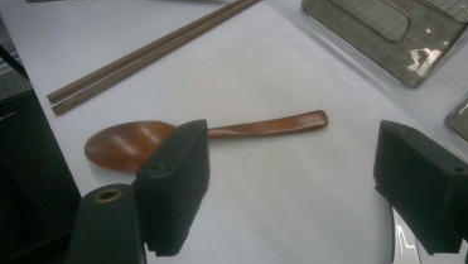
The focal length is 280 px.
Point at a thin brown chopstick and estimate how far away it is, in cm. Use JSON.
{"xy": [87, 86], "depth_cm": 24.5}
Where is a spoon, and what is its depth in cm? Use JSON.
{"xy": [121, 147], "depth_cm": 19.2}
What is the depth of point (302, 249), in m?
0.18
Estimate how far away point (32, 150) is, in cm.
26.8
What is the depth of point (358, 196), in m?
0.20
